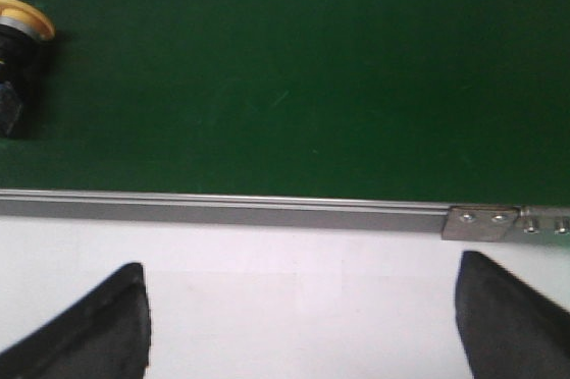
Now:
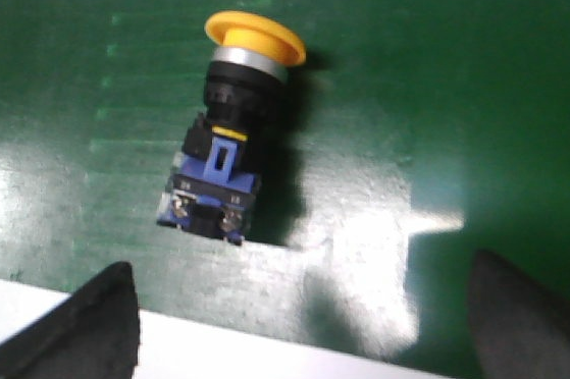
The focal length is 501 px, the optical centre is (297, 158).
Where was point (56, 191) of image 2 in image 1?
out of view
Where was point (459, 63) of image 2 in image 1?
[246, 32]
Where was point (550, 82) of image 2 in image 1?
[293, 40]
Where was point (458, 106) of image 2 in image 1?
[245, 55]
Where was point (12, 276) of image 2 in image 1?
out of view
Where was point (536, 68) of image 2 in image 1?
[287, 33]
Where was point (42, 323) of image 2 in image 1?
on the gripper
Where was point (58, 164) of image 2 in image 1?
out of view
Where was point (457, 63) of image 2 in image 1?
[245, 32]
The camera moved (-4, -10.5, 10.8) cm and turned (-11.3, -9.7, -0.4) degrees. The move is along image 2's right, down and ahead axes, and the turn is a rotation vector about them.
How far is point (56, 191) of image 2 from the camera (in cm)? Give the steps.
Match in image 1: out of view, so can't triangulate
Depth by eye ≈ 23.6 cm
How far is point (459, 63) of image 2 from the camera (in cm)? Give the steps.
Match in image 1: (246, 32)
Lens distortion: small
Without the rotation = (246, 32) rotated by (11.3, 9.7, 0.4) degrees = (332, -80)
Shift in y = -80 - 63 = -143 px
Pixels from centre = -80 - 158 = -238 px
Depth = (focal length × move down - pixels from centre × move ahead) / shift = (501 × (-10.5) - (-238) × 10.8) / (-143) = (-5260.5 - (-2570.4)) / (-143) = -2690.1 / (-143) = 18.8 cm
